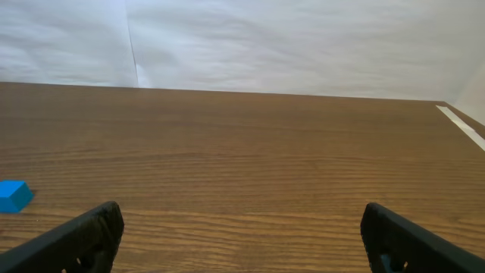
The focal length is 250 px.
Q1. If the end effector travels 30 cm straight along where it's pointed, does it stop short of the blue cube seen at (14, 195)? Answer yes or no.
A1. no

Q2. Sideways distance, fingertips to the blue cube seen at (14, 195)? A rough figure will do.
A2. left: 27 cm

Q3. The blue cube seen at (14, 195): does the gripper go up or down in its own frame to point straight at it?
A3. down

